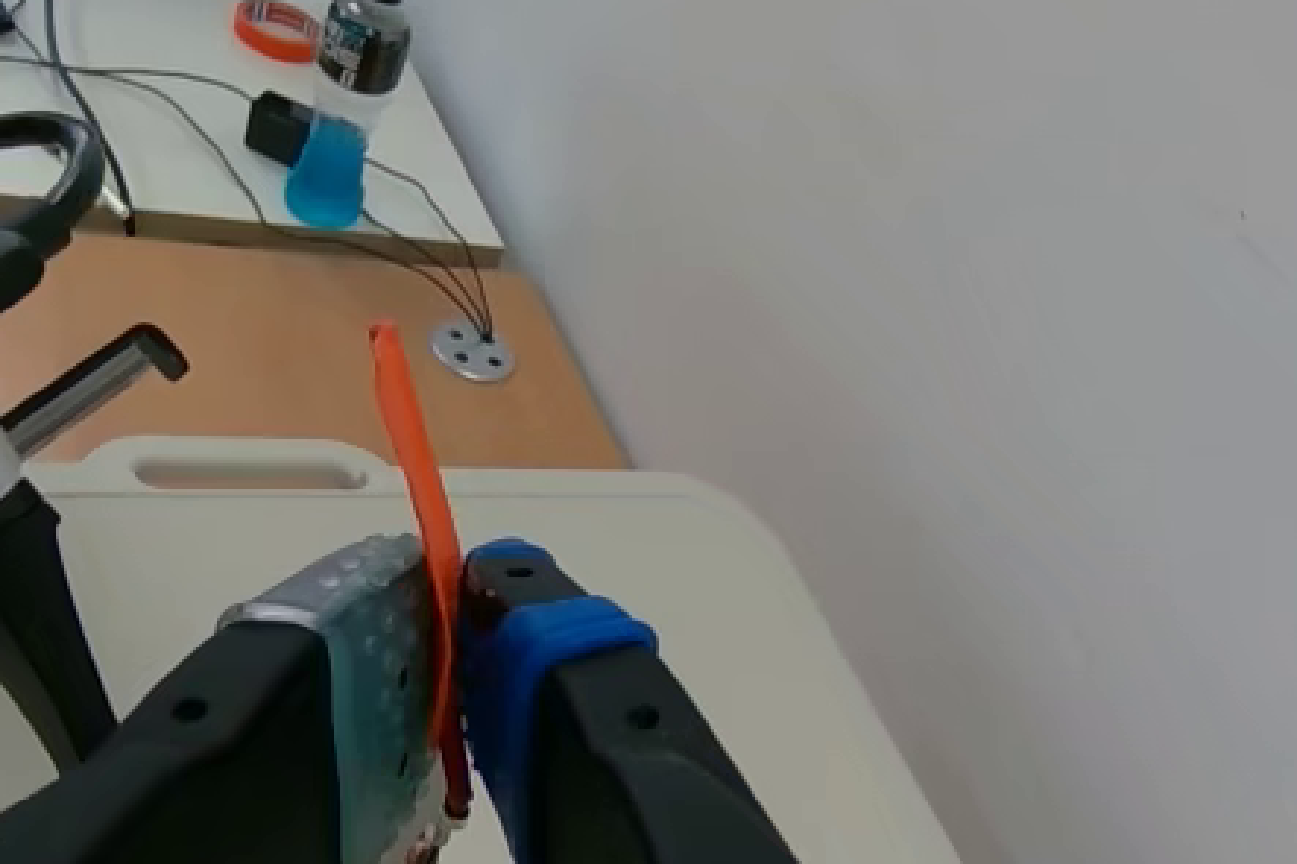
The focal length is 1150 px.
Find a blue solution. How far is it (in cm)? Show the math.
Location: (326, 177)
Endpoints: (321, 227), (330, 119)
Span in the image = sqrt((330 - 321)^2 + (227 - 119)^2) = 108 px
Real span ≈ 9.1 cm
Depth = focal length * real span / span in the image = 1150 * 9.1 / 108 = 96.9 cm
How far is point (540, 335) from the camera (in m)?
1.03
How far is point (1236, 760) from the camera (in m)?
0.54
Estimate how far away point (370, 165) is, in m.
1.08
